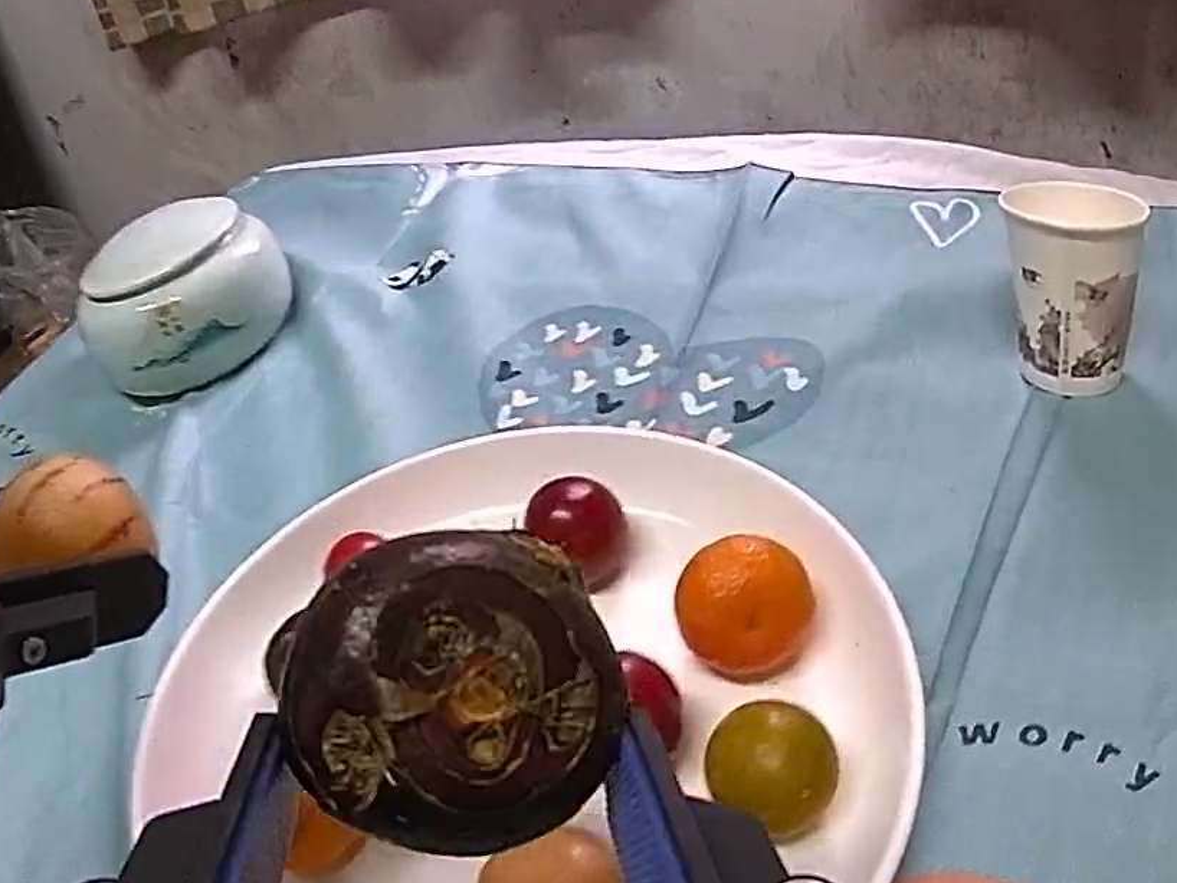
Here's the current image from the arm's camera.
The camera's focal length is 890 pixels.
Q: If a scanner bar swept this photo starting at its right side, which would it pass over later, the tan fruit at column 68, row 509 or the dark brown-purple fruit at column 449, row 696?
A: The tan fruit.
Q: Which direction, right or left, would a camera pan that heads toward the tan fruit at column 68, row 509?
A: Left.
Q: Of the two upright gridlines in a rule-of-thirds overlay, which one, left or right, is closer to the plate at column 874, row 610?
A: Right.
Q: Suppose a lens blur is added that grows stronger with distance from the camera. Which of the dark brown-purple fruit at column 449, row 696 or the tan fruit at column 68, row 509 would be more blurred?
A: The tan fruit.
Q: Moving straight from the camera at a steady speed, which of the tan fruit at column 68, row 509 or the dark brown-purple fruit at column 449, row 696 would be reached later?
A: The tan fruit.
